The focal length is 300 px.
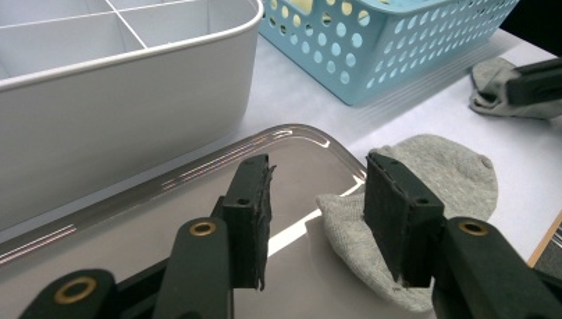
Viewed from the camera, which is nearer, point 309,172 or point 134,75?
point 134,75

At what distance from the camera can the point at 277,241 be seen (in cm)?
15.9

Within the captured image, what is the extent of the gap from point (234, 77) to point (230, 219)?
0.108 metres

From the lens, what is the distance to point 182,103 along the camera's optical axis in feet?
0.498

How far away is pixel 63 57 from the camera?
0.173 m

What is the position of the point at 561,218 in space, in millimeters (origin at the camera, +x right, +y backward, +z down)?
(192, -201, 40)

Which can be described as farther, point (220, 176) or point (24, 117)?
point (220, 176)

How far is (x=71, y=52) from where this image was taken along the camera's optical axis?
17.3 centimetres

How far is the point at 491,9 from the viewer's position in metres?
0.289

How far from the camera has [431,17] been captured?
21.5 centimetres

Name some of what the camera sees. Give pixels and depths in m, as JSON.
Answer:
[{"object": "grey sock", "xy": [438, 165], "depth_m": 0.209}]

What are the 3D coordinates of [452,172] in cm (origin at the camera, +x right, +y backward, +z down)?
(12.0, -20.7, 0.9)

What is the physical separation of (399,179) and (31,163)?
0.454 feet

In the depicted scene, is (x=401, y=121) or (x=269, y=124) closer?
(x=269, y=124)

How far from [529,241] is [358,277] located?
0.396 ft

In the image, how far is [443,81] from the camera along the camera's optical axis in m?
0.289

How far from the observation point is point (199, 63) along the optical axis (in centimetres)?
13.9

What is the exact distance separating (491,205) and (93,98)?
230mm
